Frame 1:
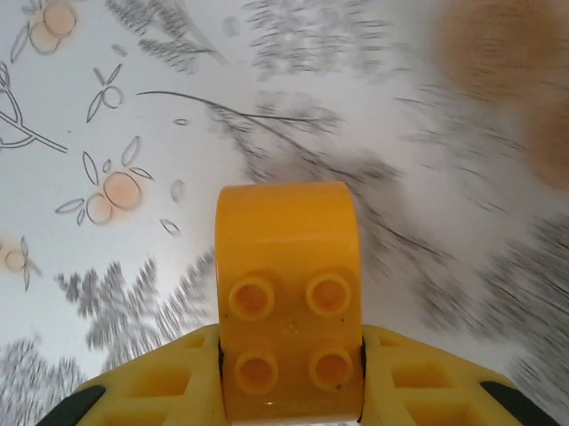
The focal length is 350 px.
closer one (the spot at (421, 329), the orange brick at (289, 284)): orange brick at (289, 284)
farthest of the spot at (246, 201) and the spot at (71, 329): spot at (71, 329)
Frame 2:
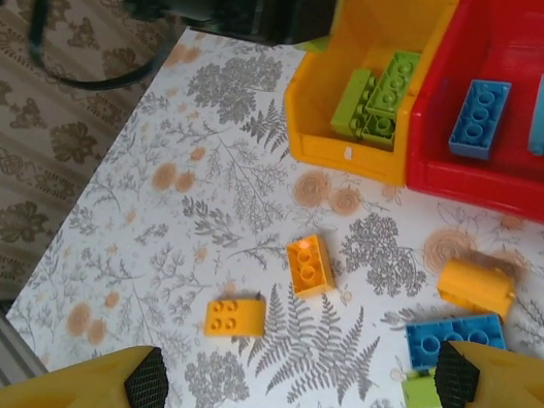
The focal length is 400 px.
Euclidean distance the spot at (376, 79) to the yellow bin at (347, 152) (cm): 11.3
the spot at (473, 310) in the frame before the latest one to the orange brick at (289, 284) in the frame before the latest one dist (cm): 7.6
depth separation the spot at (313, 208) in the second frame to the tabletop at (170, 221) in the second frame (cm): 9.2
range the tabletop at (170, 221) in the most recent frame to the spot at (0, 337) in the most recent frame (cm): 30.8
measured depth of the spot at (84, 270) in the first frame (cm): 11.5
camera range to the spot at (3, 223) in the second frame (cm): 60.4
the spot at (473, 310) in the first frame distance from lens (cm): 11.5
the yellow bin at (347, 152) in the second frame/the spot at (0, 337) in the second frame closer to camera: yellow bin at (347, 152) in the second frame
